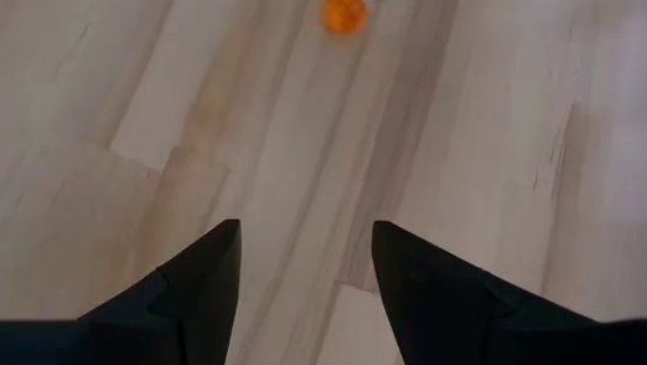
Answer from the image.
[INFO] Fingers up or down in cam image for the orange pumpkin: Up.
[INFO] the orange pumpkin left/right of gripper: Right.
